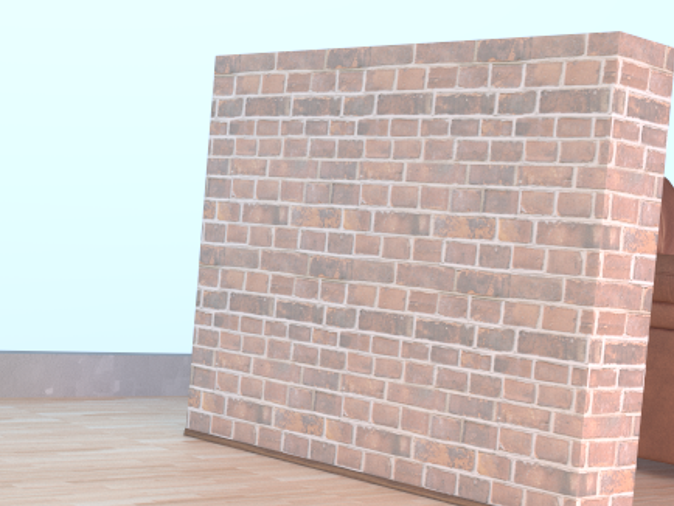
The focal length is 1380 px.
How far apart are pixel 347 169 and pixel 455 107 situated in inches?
15.3

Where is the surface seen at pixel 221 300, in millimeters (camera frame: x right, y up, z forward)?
(-312, -131, 3817)

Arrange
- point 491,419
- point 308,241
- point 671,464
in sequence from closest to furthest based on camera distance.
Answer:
point 491,419 < point 308,241 < point 671,464

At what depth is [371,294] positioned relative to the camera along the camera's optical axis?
336cm

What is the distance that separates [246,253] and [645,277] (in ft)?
3.98

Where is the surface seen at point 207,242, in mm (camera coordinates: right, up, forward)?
(-353, 26, 3882)

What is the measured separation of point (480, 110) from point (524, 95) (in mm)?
133

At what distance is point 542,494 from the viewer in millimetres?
2906

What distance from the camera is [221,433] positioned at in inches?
149

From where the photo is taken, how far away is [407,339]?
128 inches

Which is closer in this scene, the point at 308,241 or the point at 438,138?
the point at 438,138

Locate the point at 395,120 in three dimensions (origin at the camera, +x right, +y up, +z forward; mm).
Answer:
(141, 318, 3336)

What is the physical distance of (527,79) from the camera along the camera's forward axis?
119 inches

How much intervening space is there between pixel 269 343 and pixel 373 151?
61cm

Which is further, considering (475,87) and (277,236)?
(277,236)

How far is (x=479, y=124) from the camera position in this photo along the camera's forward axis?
3.12 m

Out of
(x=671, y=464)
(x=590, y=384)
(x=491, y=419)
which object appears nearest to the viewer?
(x=590, y=384)

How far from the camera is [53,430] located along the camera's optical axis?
12.5ft

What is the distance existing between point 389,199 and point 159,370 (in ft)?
5.68

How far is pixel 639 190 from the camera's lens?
115 inches

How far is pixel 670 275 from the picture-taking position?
364 cm

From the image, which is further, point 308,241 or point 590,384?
point 308,241

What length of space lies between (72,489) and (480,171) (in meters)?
1.12
